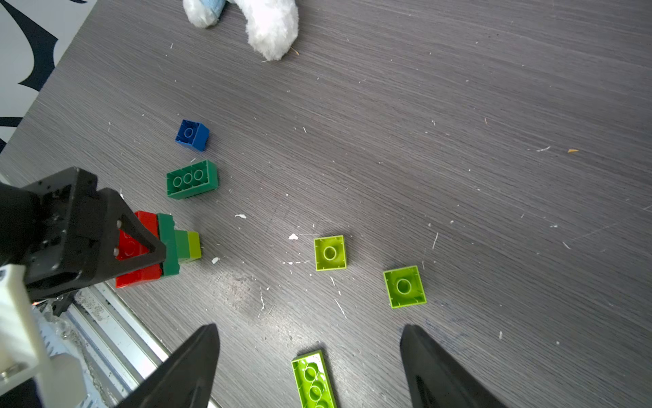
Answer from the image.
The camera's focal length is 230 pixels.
With zero at the image's left edge, would a horizontal ruler reading at the part-built carrot exceed one at the lime oblong brick located at (314, 381)? No
With x growing to the right, is centre_x minus the part-built carrot's x greater than zero? Yes
If a level laser beam moves upward across the image from its bottom, which of the lime oblong brick located at (314, 381) or the blue brick located at (191, 135) does it cross first? The lime oblong brick
An instruction says 'move ___ from the lime oblong brick located at (314, 381) to reach the blue brick located at (191, 135)' in the camera's view. Which word would make it wrong, left or right? Right
